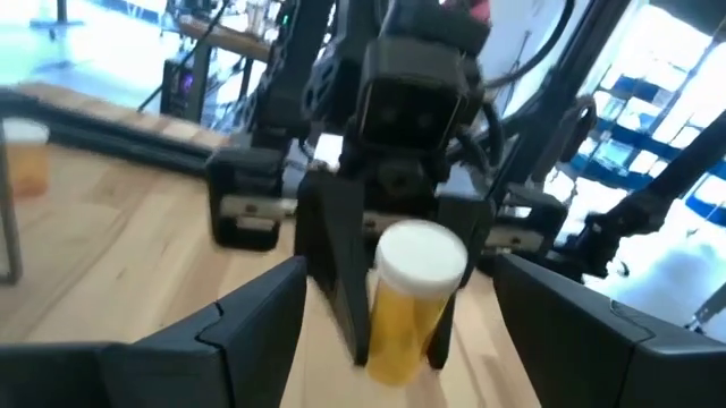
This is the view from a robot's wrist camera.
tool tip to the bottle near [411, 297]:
1.0cm.
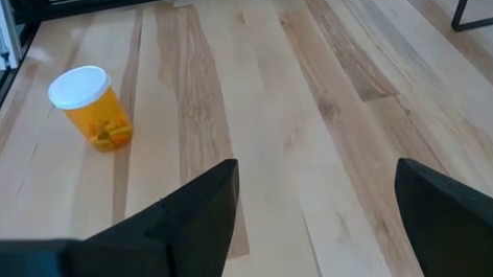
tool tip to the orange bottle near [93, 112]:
23.9cm.
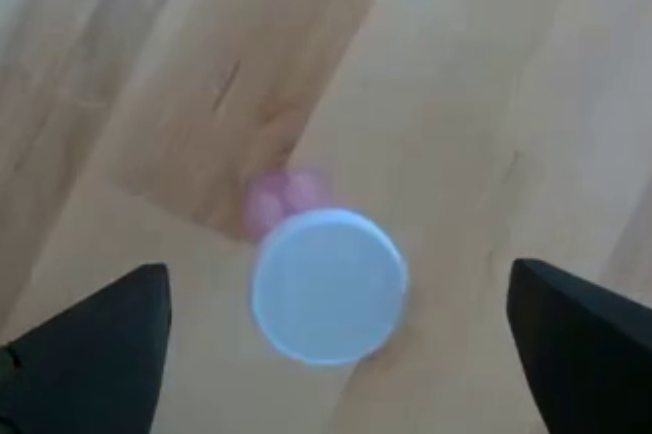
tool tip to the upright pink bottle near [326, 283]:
0.5cm.
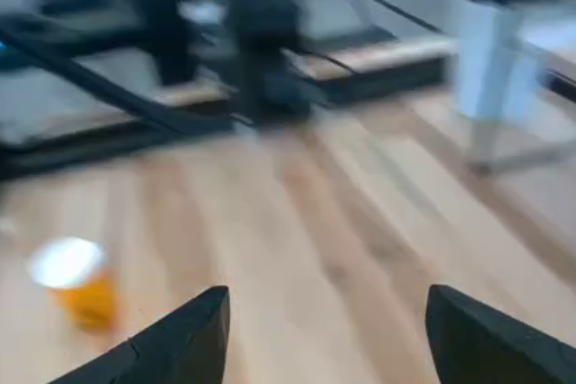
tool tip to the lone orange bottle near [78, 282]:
27.2cm.
